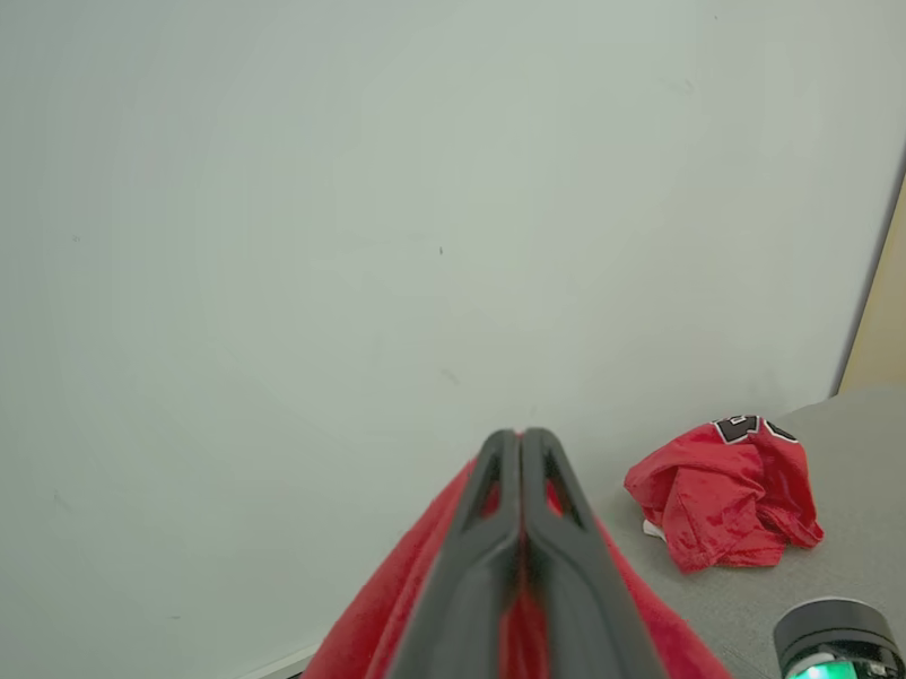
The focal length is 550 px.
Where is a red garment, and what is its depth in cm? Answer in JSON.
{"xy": [719, 488], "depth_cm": 52.4}
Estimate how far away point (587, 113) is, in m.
0.732
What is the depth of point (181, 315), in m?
0.514
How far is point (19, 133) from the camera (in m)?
0.401
